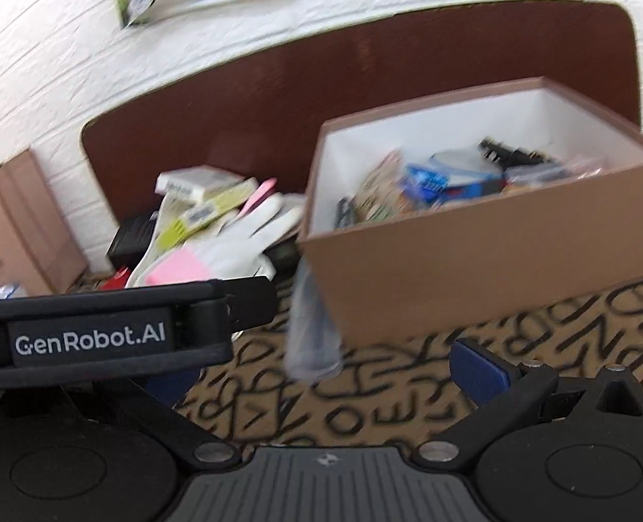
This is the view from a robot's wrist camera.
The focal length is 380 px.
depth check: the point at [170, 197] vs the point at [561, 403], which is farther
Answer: The point at [170, 197].
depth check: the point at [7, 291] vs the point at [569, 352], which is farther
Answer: The point at [7, 291].
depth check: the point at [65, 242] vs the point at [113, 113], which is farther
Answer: The point at [65, 242].
